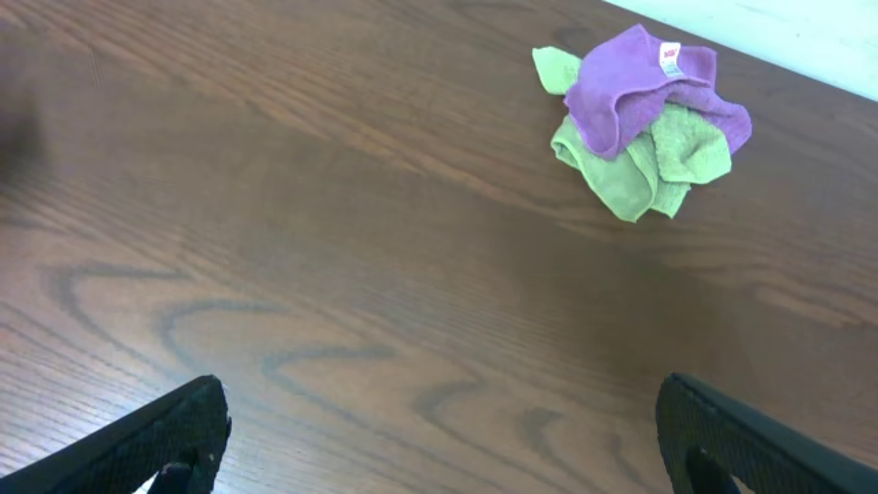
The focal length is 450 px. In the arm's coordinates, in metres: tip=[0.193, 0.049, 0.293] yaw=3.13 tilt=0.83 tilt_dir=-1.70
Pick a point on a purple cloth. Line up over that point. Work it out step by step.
Purple cloth: at (623, 88)
Spot straight below the gripper: (389, 424)
Offset right in the image ≈ 0.210 m
Offset up in the image ≈ 0.303 m
Image right, in the arm's axes = (cos(yaw), sin(yaw)) = (cos(3.13), sin(3.13)) = (-1.000, 0.012)
Image up, in the arm's axes = (-sin(yaw), cos(yaw)) = (-0.012, -1.000)
Move = offset right × image right + offset up × image up = 0.210 × (-1.000, 0.012) + 0.303 × (-0.012, -1.000) = (-0.214, -0.300) m
New position = tip + move = (0.193, 0.049) + (-0.214, -0.300) = (-0.021, -0.251) m
Distance to move = √((-0.214)² + (-0.300)²) = 0.369 m
Lined up before moving (within 0.02 m)? 0.369 ≥ 0.02, so no
